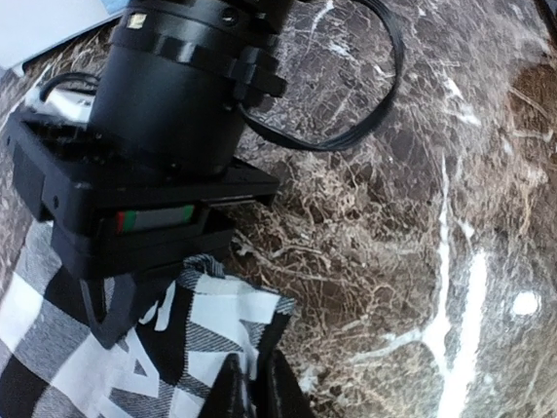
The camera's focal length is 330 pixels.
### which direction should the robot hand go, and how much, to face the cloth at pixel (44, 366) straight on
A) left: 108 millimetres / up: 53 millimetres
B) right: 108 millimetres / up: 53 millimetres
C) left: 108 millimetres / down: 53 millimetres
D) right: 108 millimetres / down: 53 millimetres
C

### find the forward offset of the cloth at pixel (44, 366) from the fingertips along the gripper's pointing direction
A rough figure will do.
22 millimetres

